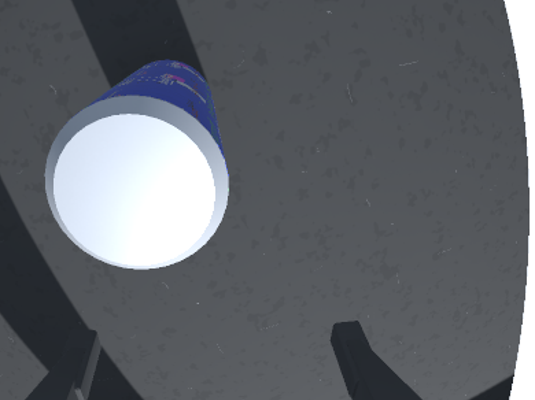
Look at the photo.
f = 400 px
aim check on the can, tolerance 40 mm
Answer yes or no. no
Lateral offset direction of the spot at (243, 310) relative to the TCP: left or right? right
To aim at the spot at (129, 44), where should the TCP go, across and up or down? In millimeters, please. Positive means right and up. [-45, 79]
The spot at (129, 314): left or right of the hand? left
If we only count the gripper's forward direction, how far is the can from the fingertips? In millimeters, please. 10
